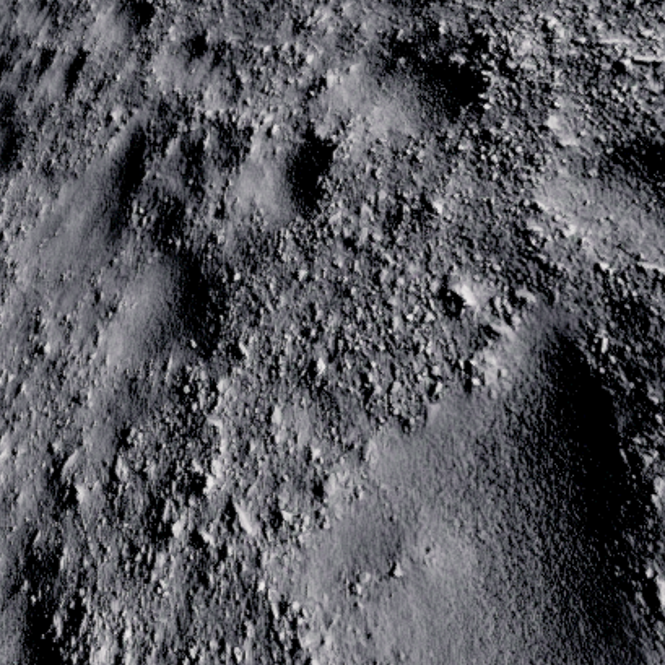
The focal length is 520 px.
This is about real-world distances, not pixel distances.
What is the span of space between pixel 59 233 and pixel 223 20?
8.10ft

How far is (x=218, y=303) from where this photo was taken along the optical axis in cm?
340

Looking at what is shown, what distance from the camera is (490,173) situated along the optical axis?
2756 millimetres

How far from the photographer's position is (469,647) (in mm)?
2107

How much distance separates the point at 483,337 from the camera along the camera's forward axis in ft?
8.13

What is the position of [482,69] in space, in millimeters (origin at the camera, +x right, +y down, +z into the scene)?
(902, -1596, 3021)

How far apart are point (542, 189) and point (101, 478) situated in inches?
122

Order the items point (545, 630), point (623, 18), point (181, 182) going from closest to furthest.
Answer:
1. point (545, 630)
2. point (623, 18)
3. point (181, 182)

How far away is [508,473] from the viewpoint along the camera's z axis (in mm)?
2236

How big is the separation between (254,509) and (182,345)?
1209mm

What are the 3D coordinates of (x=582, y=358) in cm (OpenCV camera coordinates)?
(107, 10, 224)

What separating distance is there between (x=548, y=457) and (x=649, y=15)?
2.36 metres

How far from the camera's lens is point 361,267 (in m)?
2.95

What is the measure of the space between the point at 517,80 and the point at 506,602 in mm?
2630

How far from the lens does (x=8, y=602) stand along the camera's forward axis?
337 centimetres

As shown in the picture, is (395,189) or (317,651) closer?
(317,651)

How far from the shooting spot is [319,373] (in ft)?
9.35

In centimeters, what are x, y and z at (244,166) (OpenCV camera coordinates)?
(-65, -124, 376)

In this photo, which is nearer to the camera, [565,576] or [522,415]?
[565,576]

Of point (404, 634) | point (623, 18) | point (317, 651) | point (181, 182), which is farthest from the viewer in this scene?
point (181, 182)

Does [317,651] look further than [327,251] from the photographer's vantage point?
No

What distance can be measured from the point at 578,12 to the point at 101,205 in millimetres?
3864

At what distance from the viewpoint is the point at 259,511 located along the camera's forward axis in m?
2.75
